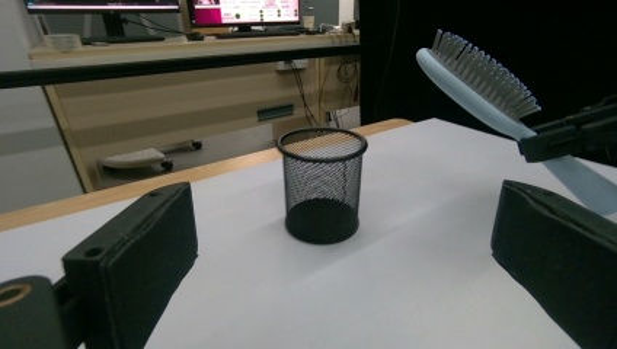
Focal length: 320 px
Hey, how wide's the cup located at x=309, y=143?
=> About 75 mm
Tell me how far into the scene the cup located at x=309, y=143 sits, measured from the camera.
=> About 347 mm
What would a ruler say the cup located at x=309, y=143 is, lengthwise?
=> About 124 mm
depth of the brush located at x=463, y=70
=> About 285 mm
